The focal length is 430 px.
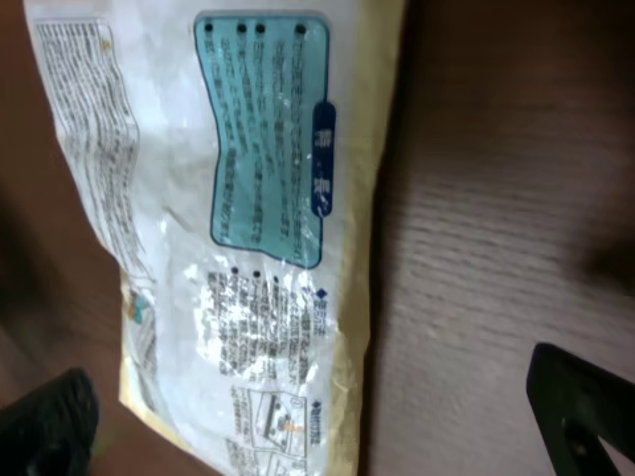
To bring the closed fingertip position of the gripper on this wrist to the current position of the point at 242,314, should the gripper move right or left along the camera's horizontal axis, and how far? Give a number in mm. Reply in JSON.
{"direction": "left", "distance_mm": 20}

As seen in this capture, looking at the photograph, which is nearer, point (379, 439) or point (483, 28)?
point (483, 28)

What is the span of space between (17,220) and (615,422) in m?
0.304

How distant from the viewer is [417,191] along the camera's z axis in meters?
0.121

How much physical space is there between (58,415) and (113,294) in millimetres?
160

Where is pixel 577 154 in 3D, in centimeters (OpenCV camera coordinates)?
(5.8, -1.9, 9.9)

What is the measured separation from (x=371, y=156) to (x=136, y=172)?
83mm

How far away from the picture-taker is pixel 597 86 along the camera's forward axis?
3.64 inches

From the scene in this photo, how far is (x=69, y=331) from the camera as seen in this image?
0.272 meters

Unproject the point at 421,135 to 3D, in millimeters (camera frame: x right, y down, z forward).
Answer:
(27, -27, 115)

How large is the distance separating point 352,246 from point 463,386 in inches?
2.24

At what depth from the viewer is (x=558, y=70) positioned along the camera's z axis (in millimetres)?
95

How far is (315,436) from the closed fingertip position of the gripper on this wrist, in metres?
0.060

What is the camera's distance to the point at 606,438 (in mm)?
73

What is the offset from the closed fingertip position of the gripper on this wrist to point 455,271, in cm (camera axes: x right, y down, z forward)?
(4.3, -2.5, 2.8)

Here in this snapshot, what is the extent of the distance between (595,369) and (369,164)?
6.7cm

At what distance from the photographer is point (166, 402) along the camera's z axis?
0.575 ft

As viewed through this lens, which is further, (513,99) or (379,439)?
(379,439)

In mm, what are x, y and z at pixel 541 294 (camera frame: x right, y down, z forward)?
(58, 14, 113)

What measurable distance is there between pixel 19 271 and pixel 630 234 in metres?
0.332

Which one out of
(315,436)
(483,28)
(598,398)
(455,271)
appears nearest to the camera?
(598,398)

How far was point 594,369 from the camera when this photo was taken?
0.269 feet

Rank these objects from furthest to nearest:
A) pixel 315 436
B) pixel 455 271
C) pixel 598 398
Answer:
pixel 315 436, pixel 455 271, pixel 598 398

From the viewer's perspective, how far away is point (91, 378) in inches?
10.90

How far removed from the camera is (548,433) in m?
0.089

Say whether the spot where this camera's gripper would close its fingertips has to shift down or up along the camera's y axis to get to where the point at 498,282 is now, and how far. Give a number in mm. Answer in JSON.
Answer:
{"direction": "up", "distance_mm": 23}
